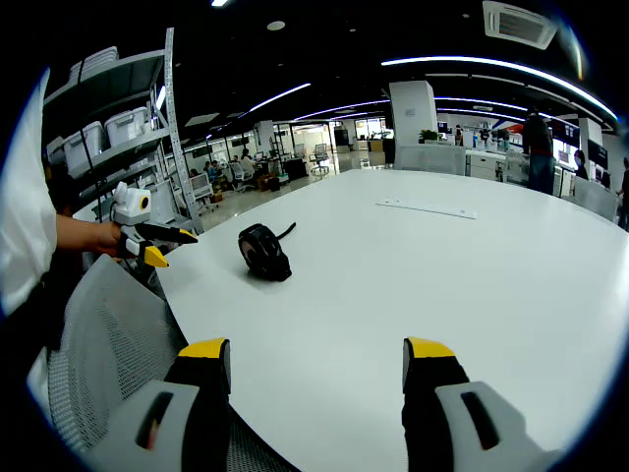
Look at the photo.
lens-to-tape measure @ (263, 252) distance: 322 millimetres
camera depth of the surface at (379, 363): 179 millimetres
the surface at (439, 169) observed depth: 939 millimetres
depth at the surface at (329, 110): 4741 millimetres
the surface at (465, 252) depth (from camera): 308 millimetres
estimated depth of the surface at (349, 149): 4882 millimetres
